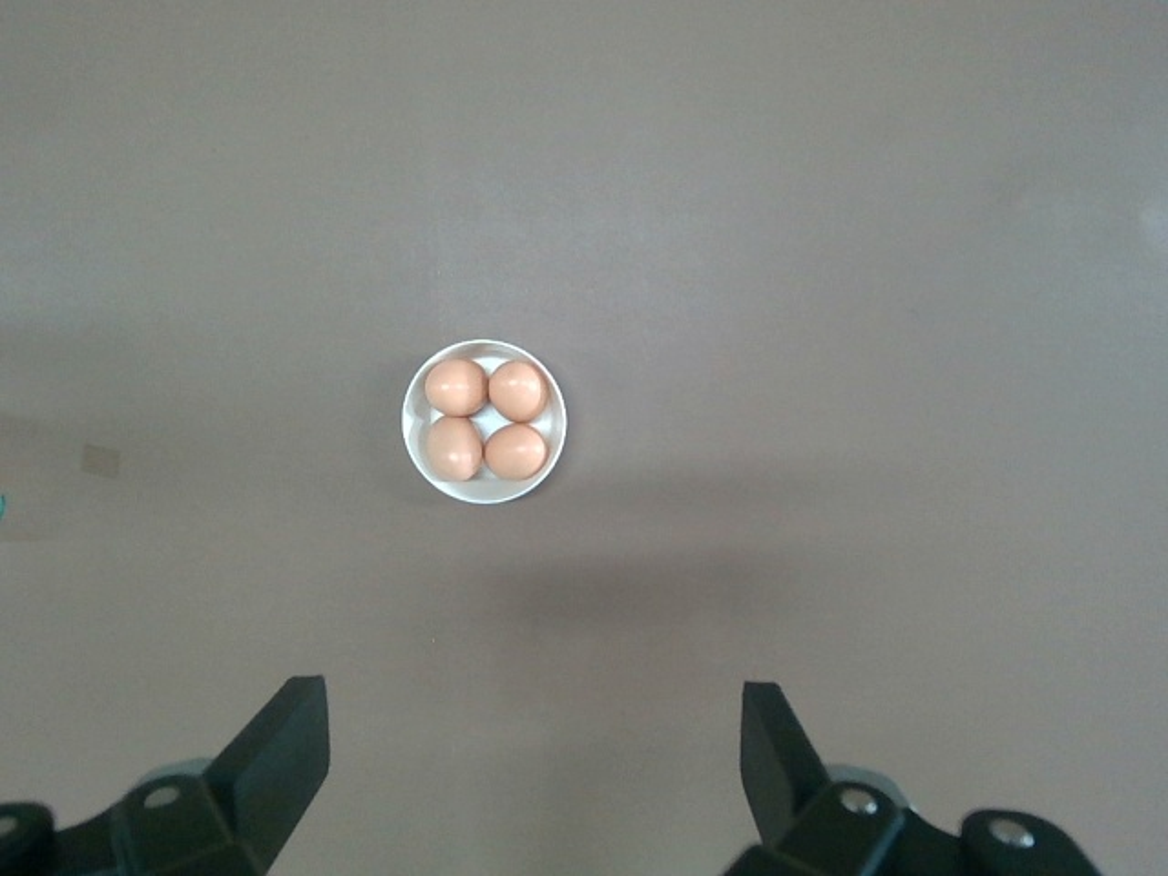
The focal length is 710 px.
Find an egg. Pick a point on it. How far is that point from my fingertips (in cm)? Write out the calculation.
Where the fingertips would meet: at (542, 698), depth ≈ 16.4 cm
Egg: at (457, 382), depth ≈ 50.4 cm
Ahead = object depth - fingertip depth = 50.4 - 16.4 = 34.0 cm
Right of the fingertips ≈ -8.3 cm
Down from the fingertips ≈ -10.1 cm
Straight-line distance = √(ahead² + right² + down²) = √(34.0² + (-8.3)² + (-10.1)²) = 36.4 cm
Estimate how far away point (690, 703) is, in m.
0.585
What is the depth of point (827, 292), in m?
0.543
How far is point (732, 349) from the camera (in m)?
0.549
